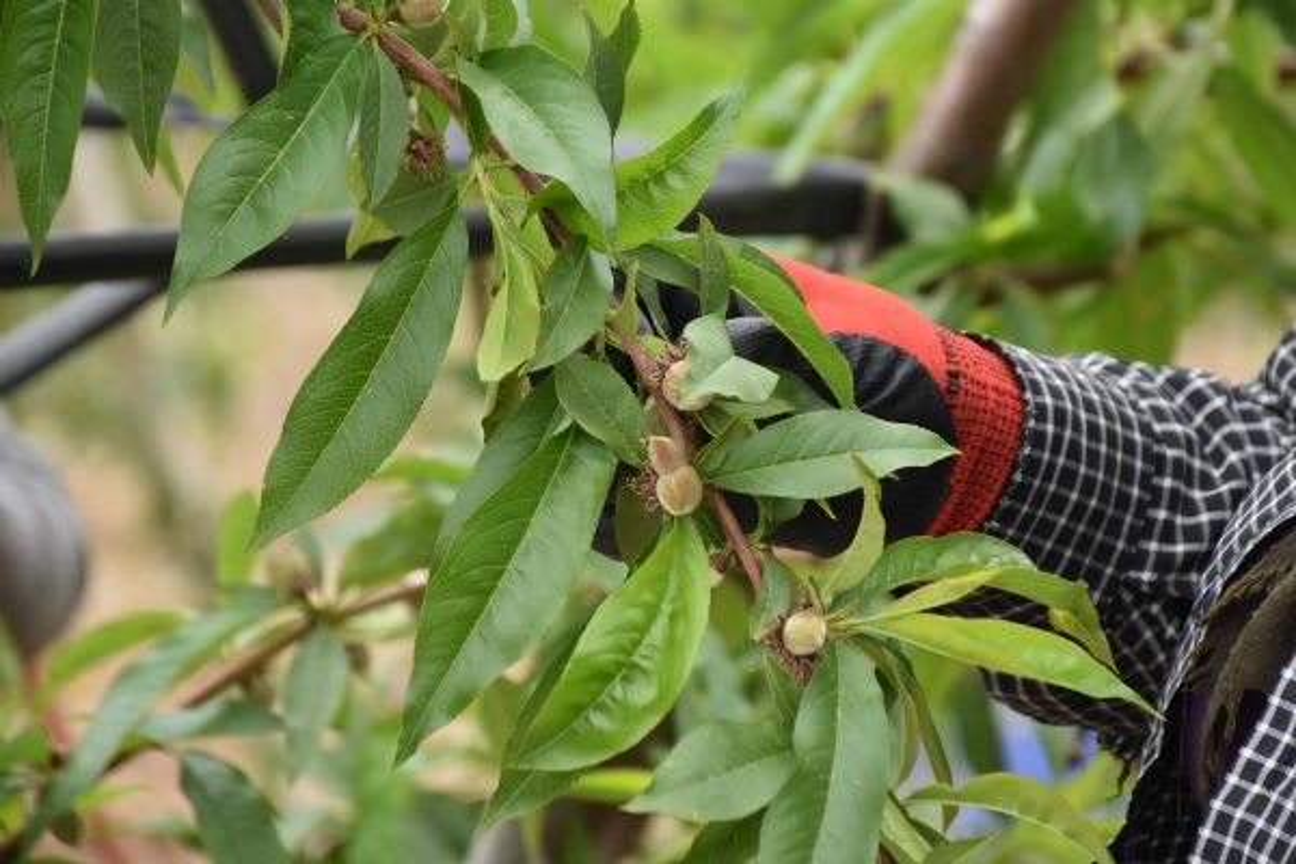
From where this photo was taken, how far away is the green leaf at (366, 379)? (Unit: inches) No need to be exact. 36 inches
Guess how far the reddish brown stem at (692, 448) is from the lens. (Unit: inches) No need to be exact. 36 inches
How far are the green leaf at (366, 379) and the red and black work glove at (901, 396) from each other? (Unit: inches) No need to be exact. 9 inches
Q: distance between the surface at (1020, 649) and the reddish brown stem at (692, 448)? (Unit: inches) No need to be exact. 5 inches
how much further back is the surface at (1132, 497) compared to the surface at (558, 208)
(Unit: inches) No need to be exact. 8 inches
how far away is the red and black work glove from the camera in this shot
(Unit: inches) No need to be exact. 40 inches
